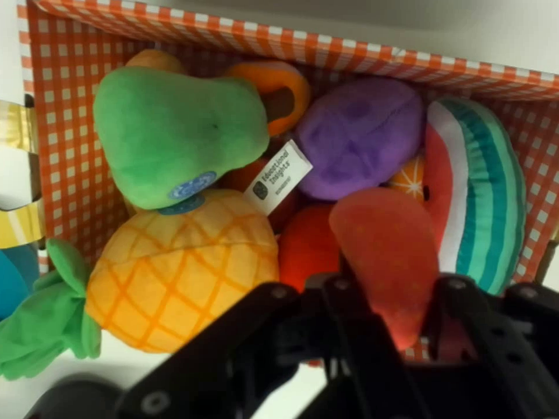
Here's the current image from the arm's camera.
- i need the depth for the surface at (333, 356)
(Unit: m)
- About 0.104 m from the camera.
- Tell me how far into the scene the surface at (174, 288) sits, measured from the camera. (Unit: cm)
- Roughly 20.0 cm.
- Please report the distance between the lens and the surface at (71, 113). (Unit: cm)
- About 23.3 cm.
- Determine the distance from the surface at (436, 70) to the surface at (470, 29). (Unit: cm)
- Straight line: 11.1 cm.
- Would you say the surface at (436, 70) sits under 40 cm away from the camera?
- Yes
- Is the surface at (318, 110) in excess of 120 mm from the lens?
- Yes
